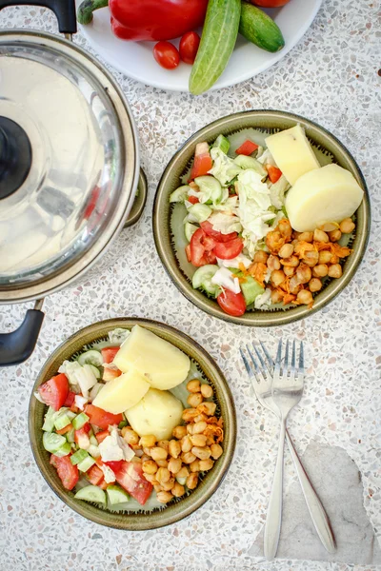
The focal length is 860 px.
**Question:** Planning a pinch grasp on the boiled potato @ 323,198: how wide is it, in millimeters? Answer in JSON.
**Answer:** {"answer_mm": 63}

**Question:** will need to grip the green ceramic bowl @ 182,167, how wide is it
I need it in millimeters. Answer in JSON.
**Answer:** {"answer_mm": 187}

**Question:** What's the actual width across the bowl rim @ 263,315, in millimeters? Answer in JSON.
**Answer:** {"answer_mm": 188}

